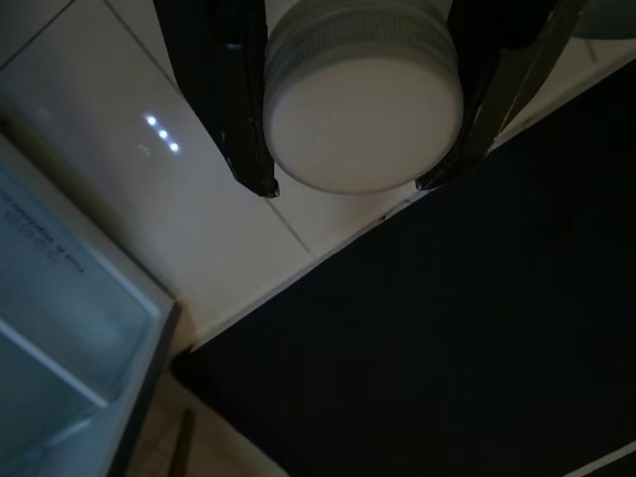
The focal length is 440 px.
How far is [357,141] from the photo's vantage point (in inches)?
2.90

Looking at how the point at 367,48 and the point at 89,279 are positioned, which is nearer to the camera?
the point at 367,48

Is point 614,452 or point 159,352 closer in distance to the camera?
point 159,352

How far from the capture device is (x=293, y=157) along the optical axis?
76 mm

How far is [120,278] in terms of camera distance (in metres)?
0.731

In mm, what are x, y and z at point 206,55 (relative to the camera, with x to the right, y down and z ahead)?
(-17, -27, 65)

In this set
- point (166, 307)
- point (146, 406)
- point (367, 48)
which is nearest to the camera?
point (367, 48)

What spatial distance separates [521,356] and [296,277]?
484mm

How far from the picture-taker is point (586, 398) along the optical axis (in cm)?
94.3

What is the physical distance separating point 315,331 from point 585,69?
638mm

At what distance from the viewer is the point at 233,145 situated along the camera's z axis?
0.080 m

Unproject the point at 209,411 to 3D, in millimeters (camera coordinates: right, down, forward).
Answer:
(-231, 369, 917)

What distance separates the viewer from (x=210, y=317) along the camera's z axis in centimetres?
85.6

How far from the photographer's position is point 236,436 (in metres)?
0.950

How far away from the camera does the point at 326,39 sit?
0.066 m

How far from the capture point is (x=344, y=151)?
7.5 centimetres

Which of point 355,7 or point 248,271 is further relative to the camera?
point 248,271

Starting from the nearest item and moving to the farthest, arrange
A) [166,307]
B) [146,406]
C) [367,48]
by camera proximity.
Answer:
[367,48] < [146,406] < [166,307]

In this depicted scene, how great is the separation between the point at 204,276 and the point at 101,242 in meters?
0.190

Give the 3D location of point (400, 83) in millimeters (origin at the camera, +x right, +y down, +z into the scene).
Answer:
(12, -23, 66)

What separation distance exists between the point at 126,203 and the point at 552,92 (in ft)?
2.439

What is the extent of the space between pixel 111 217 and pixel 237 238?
230 millimetres

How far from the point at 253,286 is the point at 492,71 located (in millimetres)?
791
